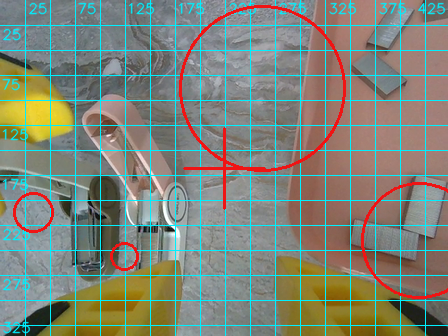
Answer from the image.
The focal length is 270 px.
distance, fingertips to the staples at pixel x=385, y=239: 78 mm
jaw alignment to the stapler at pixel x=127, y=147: Left 52 mm and up 21 mm
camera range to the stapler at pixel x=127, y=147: 142 mm
